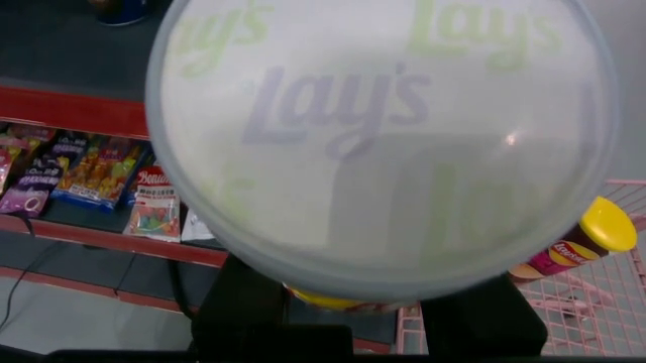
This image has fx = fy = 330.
Question: The spot at [41, 214] is less than 200 cm from camera, true?
(A) Yes (B) No
Answer: A

Question: When you look at this picture and think about how far things are from the camera, which would you say is nearer, the spot at [39, 343] or the spot at [136, 152]?
(A) the spot at [39, 343] (B) the spot at [136, 152]
Answer: B

Question: What's the camera's distance to the spot at [114, 310]?
(A) 108.5 cm (B) 23.0 cm (C) 10.6 cm (D) 49.9 cm
Answer: A

Question: Going by depth from the camera, is the spot at [36, 278] the nearer one relative to the spot at [79, 125]?
(A) No (B) Yes
Answer: A

Question: depth from camera for the spot at [18, 341]
(A) 76.1 cm (B) 149.9 cm (C) 54.2 cm (D) 106.8 cm
Answer: D

